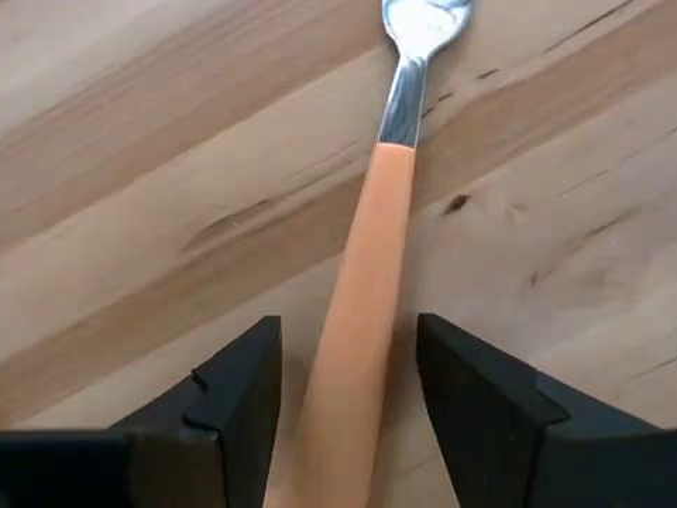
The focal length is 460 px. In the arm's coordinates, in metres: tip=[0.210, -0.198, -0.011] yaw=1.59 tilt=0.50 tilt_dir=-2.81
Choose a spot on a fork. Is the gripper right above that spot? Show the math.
Fork: pixel (367, 282)
Going straight down, the gripper lands at: (355, 332)
Offset right in the image ≈ 0.002 m
Offset up in the image ≈ 0.012 m
Image right, in the arm's axes = (cos(yaw), sin(yaw)) = (cos(1.59), sin(1.59)) = (-0.019, 1.000)
Image up, in the arm's axes = (-sin(yaw), cos(yaw)) = (-1.000, -0.019)
Move = offset right × image right + offset up × image up = 0.002 × (-0.019, 1.000) + 0.012 × (-1.000, -0.019) = (-0.012, 0.002) m
Goal = tip + move = (0.210, -0.198) + (-0.012, 0.002) = (0.198, -0.196) m
Length of the move = √((-0.012)² + 0.002²) = 0.012 m
Lined up (within 0.02 m)? 0.012 < 0.02, so yes
